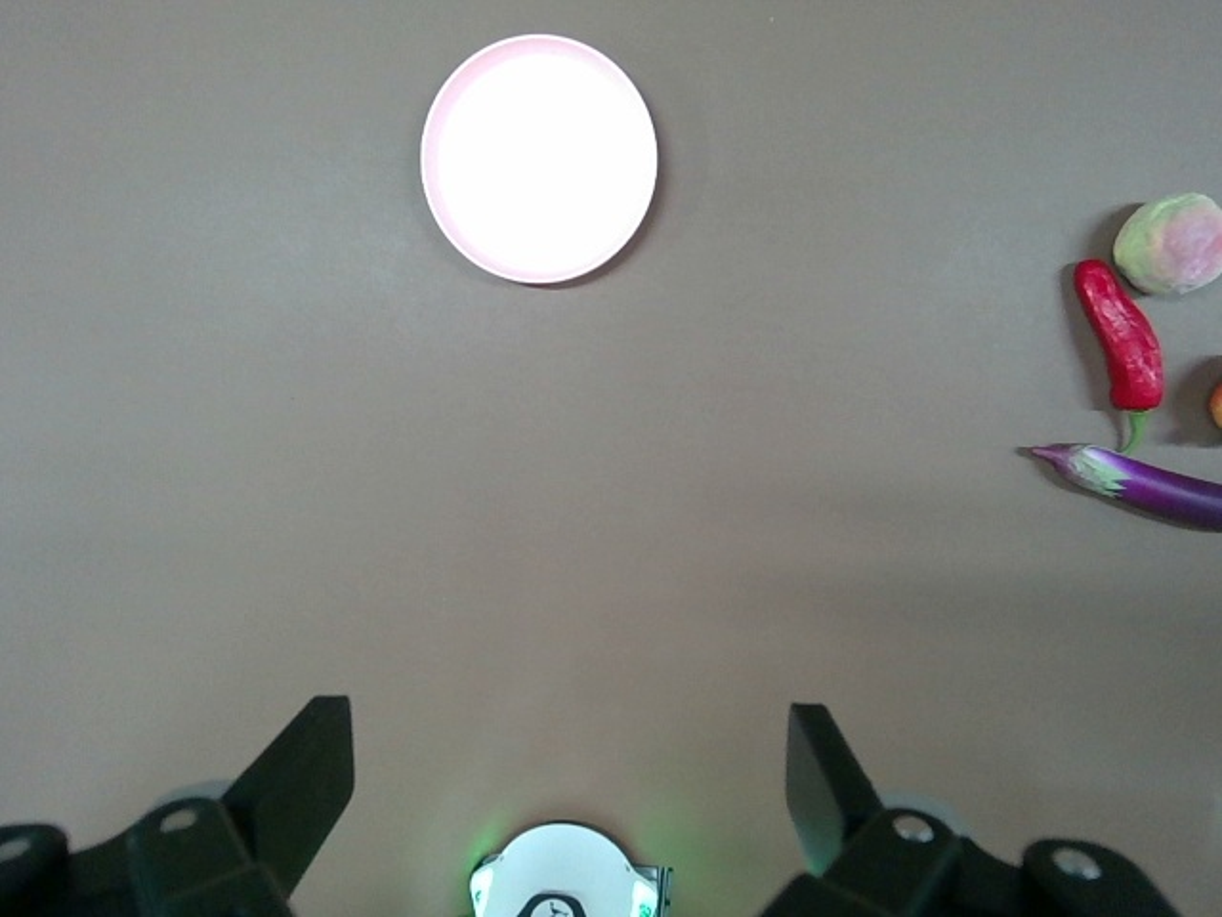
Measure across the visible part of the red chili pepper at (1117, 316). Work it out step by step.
True span ≈ 13.3 cm
Edges: (1101, 260), (1145, 411)
Span in the image = √((1145 − 1101)² + (411 − 260)²) = 157 px
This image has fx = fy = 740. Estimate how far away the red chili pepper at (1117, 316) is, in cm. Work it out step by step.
Depth = focal length × true span ÷ span in the image = 740 × 13.3 ÷ 157 = 62.7 cm
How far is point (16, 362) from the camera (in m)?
0.69
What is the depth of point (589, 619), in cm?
70.5
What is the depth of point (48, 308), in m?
0.68
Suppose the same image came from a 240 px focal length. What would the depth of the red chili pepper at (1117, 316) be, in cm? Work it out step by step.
Depth = focal length × true span ÷ span in the image = 240 × 13.3 ÷ 157 = 20.3 cm
